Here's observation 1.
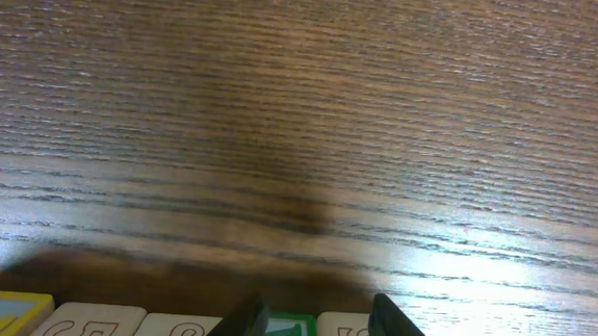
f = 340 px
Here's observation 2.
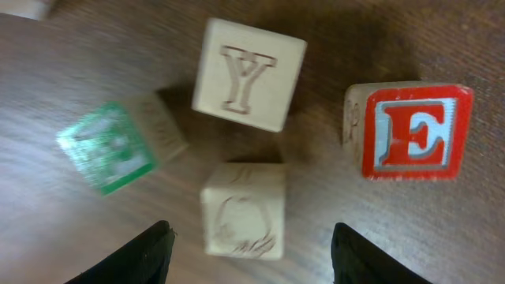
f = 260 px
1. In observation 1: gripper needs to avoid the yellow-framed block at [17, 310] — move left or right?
Right
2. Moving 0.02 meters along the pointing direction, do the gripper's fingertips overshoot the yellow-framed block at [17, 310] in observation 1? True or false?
True
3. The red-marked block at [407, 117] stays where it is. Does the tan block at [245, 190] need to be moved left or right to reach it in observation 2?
Right
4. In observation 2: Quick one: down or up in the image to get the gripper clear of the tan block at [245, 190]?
Down
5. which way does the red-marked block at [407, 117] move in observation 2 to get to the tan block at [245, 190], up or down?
Down
